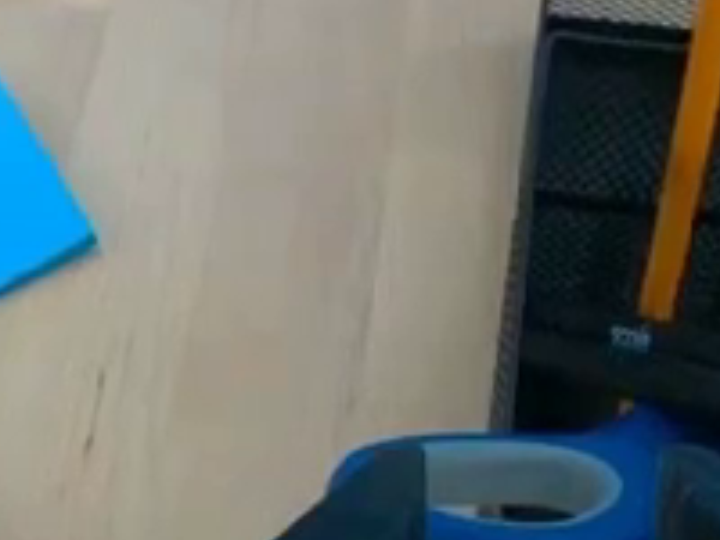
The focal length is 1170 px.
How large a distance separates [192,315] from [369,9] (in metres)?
0.126

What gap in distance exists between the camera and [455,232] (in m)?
0.329

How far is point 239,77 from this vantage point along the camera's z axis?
1.198ft

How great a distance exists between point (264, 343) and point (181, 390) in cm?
2.5

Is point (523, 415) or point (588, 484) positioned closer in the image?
point (588, 484)

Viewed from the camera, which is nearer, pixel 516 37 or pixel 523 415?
pixel 523 415

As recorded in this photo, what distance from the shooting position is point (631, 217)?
0.274 metres

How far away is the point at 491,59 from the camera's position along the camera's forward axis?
1.203 ft

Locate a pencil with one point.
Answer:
(718,5)

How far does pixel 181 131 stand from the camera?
35.3 centimetres

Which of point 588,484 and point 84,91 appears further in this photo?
point 84,91

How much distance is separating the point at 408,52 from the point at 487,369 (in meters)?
0.117

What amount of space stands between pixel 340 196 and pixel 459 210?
3.4 cm

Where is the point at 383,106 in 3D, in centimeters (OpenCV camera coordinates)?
(0.8, -5.0, 35.7)

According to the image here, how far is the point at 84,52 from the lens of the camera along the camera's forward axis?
37.3cm

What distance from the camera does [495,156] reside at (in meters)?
0.345

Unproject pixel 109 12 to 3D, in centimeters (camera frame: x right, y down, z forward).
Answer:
(-8.0, -8.3, 38.2)

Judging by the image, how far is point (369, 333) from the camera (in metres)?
0.311
